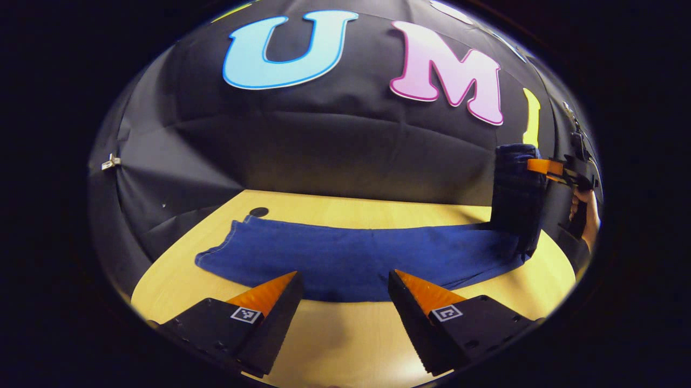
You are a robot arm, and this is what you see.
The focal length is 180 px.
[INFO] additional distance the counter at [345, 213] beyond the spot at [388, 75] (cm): 18.3
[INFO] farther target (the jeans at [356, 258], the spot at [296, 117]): spot at [296, 117]
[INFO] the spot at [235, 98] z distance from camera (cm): 28.2
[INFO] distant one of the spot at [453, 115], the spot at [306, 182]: spot at [306, 182]
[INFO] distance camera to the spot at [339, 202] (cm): 48.3
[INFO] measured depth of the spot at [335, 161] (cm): 41.2
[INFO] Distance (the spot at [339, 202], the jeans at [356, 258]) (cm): 23.2
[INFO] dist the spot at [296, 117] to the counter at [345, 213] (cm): 28.6
